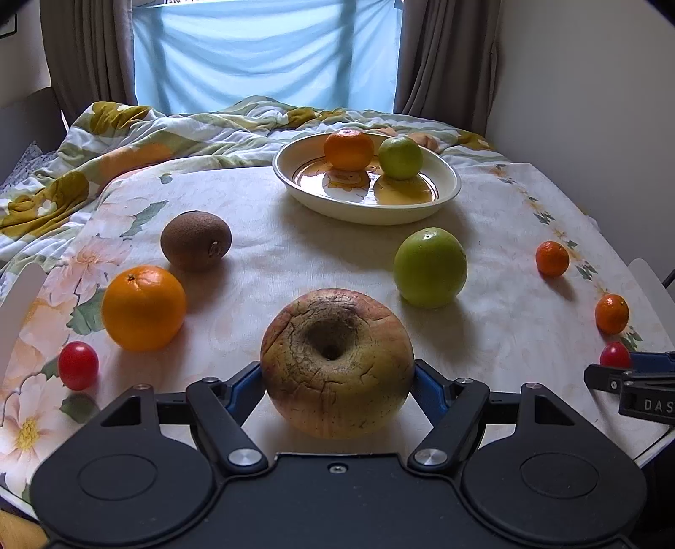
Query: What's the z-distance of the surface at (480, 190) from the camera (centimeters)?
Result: roughly 36.0cm
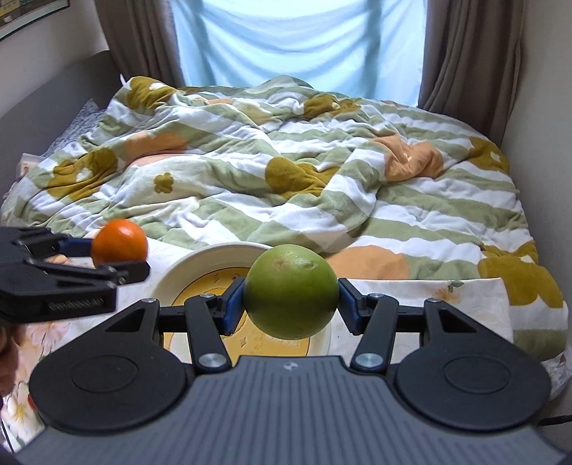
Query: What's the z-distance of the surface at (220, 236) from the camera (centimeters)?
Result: roughly 55.7cm
